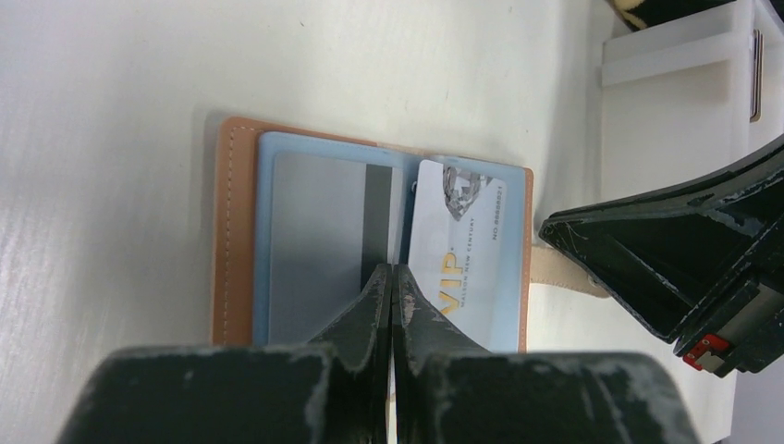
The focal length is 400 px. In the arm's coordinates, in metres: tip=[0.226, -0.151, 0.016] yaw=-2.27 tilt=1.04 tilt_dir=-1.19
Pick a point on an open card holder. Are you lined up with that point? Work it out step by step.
Open card holder: at (236, 231)
Going straight down, the gripper lands at: (375, 270)
Error right in the picture ~ -0.055 m
Error up in the picture ~ 0.017 m
Picture right, in the arm's axes = (cos(yaw), sin(yaw)) = (cos(-2.27), sin(-2.27)) = (-0.644, -0.765)
Picture up, in the arm's axes = (-sin(yaw), cos(yaw)) = (0.765, -0.644)
Move = error right * picture right + error up * picture up = -0.055 * (-0.644, -0.765) + 0.017 * (0.765, -0.644) = (0.048, 0.031) m
Target = tip + move = (0.226, -0.151) + (0.048, 0.031) = (0.274, -0.120) m
Distance to move = sqrt(0.048**2 + 0.031**2) = 0.057 m
Lined up (within 0.02 m)? 0.057 >= 0.02, so no
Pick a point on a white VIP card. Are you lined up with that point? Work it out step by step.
White VIP card: at (462, 250)
Going straight down, the gripper lands at: (375, 270)
Error right in the picture ~ 0.035 m
Error up in the picture ~ 0.008 m
Picture right, in the arm's axes = (cos(yaw), sin(yaw)) = (cos(-2.27), sin(-2.27)) = (-0.644, -0.765)
Picture up, in the arm's axes = (-sin(yaw), cos(yaw)) = (0.765, -0.644)
Move = error right * picture right + error up * picture up = 0.035 * (-0.644, -0.765) + 0.008 * (0.765, -0.644) = (-0.016, -0.032) m
Target = tip + move = (0.226, -0.151) + (-0.016, -0.032) = (0.210, -0.183) m
Distance to move = sqrt((-0.016)**2 + (-0.032)**2) = 0.036 m
Lined up (within 0.02 m)? 0.036 >= 0.02, so no
